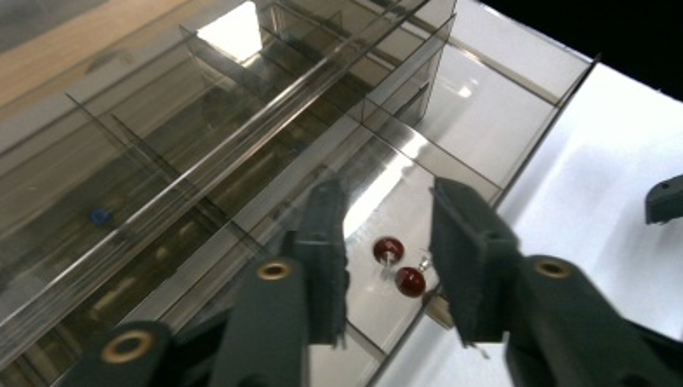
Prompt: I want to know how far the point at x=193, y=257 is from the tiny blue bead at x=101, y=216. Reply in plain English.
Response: Straight line: 12.3 centimetres.

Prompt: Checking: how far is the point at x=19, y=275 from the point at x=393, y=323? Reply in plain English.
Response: I get 19.6 centimetres.

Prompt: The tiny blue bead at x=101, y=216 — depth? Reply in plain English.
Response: It's roughly 21.5 centimetres from the lens.

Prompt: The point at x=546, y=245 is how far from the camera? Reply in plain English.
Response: About 21.8 centimetres from the camera.

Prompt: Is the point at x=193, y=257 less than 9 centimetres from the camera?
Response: nope

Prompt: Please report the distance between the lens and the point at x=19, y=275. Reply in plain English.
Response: I'd estimate 19.7 centimetres.

